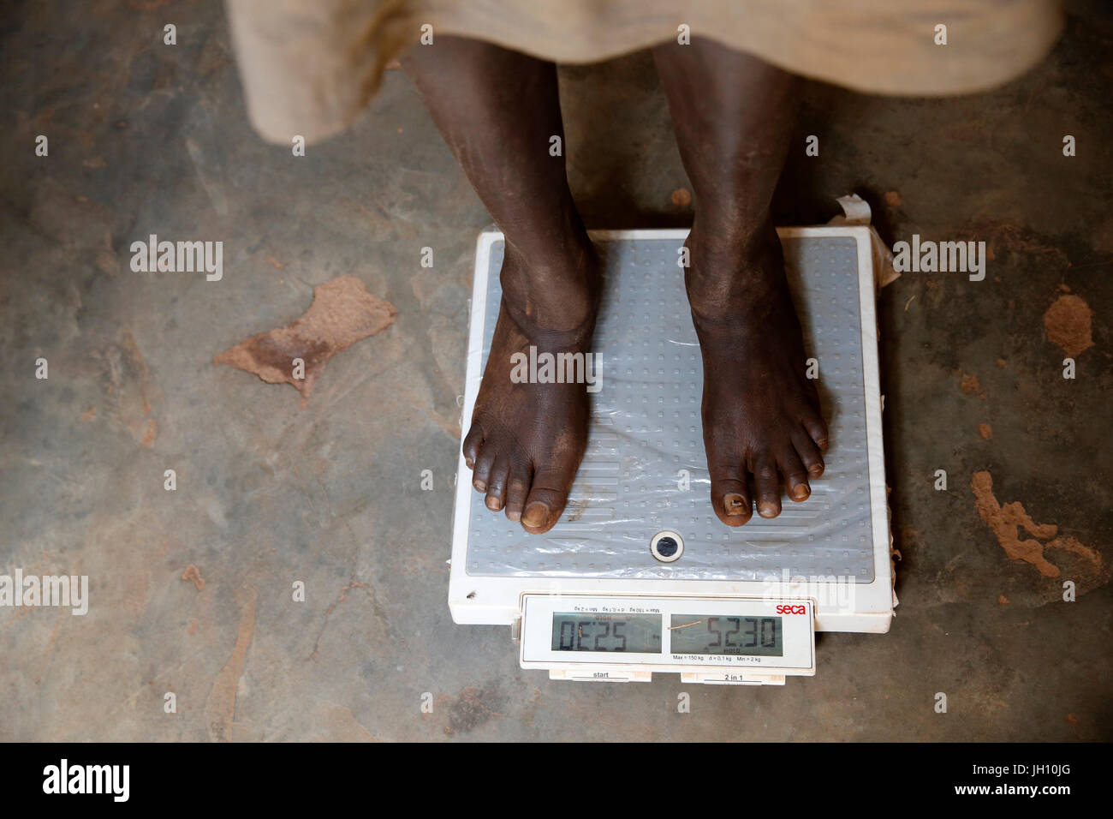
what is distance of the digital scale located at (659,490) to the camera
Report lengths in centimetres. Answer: 92.8 cm
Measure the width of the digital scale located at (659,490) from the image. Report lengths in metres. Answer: 0.359 m
